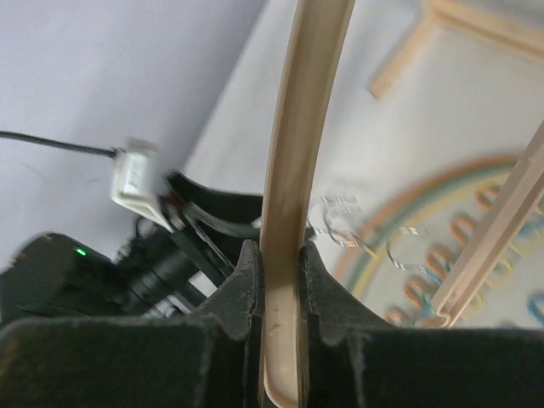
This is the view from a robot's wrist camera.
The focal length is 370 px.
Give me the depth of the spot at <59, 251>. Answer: Around 26.8 centimeters.
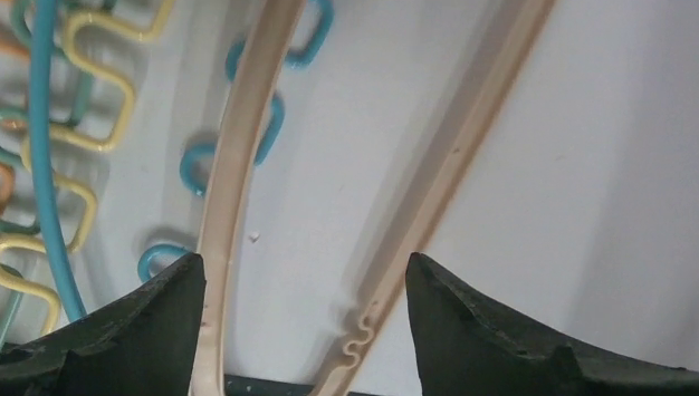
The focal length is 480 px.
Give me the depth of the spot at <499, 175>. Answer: Around 24.0 centimeters.
